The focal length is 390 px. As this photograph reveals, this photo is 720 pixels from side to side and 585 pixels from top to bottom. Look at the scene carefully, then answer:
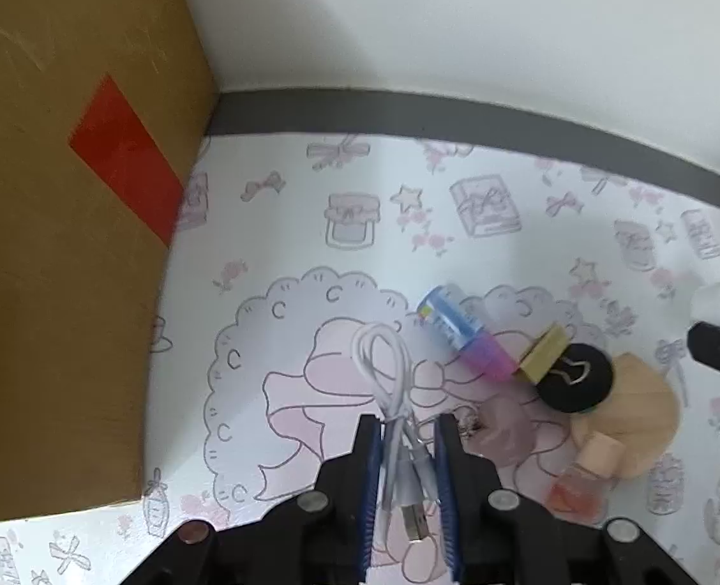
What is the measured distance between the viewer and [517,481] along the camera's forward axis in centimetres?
17.1

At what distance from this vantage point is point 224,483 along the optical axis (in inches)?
7.01

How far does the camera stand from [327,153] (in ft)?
0.804

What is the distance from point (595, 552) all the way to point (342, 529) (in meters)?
0.054

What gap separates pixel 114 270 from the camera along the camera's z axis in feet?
0.543

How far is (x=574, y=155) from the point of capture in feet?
0.796

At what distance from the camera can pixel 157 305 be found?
211mm

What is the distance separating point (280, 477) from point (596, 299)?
20.5 centimetres

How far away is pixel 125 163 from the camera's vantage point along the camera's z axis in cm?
16.5

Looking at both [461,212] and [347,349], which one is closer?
[347,349]

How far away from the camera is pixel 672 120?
0.719 feet

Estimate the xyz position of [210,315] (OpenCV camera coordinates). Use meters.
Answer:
(-0.084, 0.012, 0.210)

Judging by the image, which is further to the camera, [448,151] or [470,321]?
[448,151]

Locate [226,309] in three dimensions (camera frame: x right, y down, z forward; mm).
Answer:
(-75, 8, 211)

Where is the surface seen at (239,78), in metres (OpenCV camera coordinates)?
(-0.099, -0.169, 0.266)

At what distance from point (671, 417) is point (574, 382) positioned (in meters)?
0.072

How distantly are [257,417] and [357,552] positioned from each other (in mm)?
134

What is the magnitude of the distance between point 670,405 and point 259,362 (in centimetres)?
22.8

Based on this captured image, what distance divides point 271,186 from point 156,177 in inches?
2.91

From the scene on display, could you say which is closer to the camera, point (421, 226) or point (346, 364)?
point (346, 364)

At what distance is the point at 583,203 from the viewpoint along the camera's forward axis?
0.748 feet
